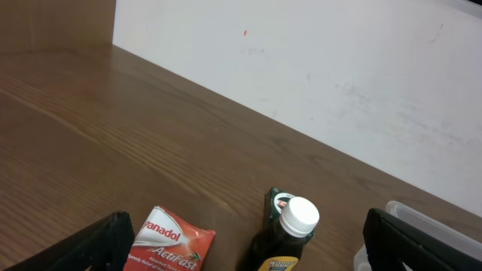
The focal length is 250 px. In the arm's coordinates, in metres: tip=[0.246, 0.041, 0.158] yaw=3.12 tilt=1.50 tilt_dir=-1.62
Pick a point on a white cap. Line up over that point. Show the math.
White cap: pixel (300, 215)
Going straight down, the gripper lands: below the image
Gap right in the image ≈ 0.075 m
Gap up in the image ≈ 0.077 m
Image right, in the arm's axes = (cos(yaw), sin(yaw)) = (cos(3.12), sin(3.12)) = (-1.000, 0.022)
Image up, in the arm's axes = (-sin(yaw), cos(yaw)) = (-0.022, -1.000)
Move = gap right · image right + gap up · image up = 0.075 · (-1.000, 0.022) + 0.077 · (-0.022, -1.000) = (-0.077, -0.075) m
Target = tip + move = (0.246, 0.041) + (-0.077, -0.075) = (0.169, -0.034) m
Length of the move = √((-0.077)² + (-0.075)²) = 0.107 m
Lined up already (within 0.02 m)? 0.107 ≥ 0.02, so no
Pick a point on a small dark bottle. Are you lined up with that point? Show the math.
Small dark bottle: pixel (275, 251)
Going straight down, the gripper lands: below the image
Gap right in the image ≈ 0.071 m
Gap up in the image ≈ 0.070 m
Image right, in the arm's axes = (cos(yaw), sin(yaw)) = (cos(3.12), sin(3.12)) = (-1.000, 0.022)
Image up, in the arm's axes = (-sin(yaw), cos(yaw)) = (-0.022, -1.000)
Move = gap right · image right + gap up · image up = 0.071 · (-1.000, 0.022) + 0.070 · (-0.022, -1.000) = (-0.073, -0.068) m
Target = tip + move = (0.246, 0.041) + (-0.073, -0.068) = (0.173, -0.027) m
Length of the move = √((-0.073)² + (-0.068)²) = 0.100 m
Lined up (within 0.02 m)? 0.100 ≥ 0.02, so no
